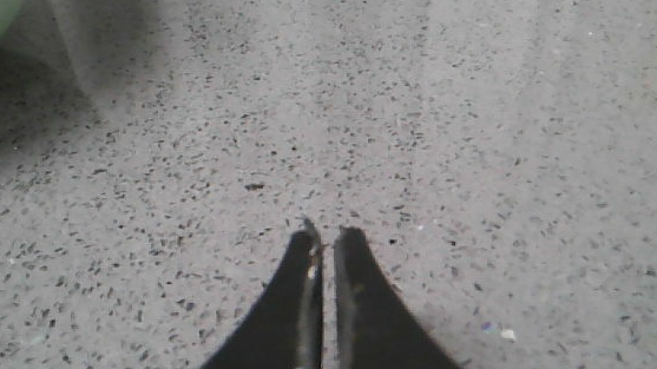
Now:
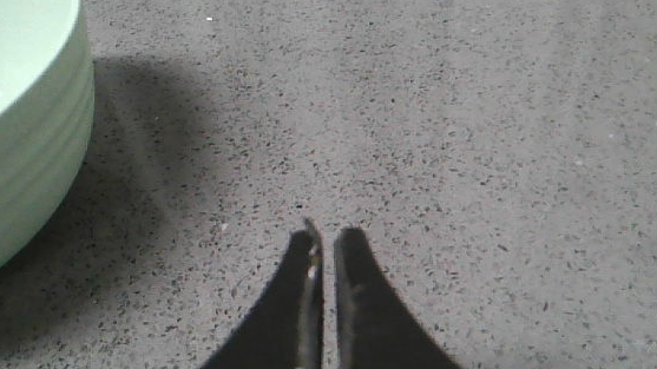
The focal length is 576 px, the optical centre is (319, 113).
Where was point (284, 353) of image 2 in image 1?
on the gripper
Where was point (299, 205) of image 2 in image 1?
[256, 78]
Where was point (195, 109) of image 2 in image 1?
[153, 1]
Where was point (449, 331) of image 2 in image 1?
[412, 180]
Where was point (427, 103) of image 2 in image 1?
[400, 5]
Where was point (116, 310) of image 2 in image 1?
[39, 156]
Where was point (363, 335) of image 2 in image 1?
on the gripper
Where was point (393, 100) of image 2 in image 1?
[365, 2]
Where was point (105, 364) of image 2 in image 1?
[18, 200]
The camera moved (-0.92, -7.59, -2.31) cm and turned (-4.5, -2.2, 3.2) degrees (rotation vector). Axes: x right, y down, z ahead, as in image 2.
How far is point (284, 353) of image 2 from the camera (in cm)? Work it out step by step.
Match in image 1: it moves with the camera, so can't triangulate
Depth by eye ≈ 7.3 cm
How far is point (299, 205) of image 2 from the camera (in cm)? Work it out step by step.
Match in image 1: (256, 78)
Lens distortion: small
Without the rotation = (256, 78) rotated by (4.5, 2.2, -3.2) degrees = (275, 35)
Shift in y = 35 - 205 = -170 px
Pixels from centre = 35 - 113 = -78 px
Depth = (focal length · move down - pixels from centre · move ahead) / shift = (576 · (-7.59) - (-78) · (-2.31)) / (-170) = (-4371.84 - 180.18) / (-170) = -4552.02 / (-170) = 26.8 cm
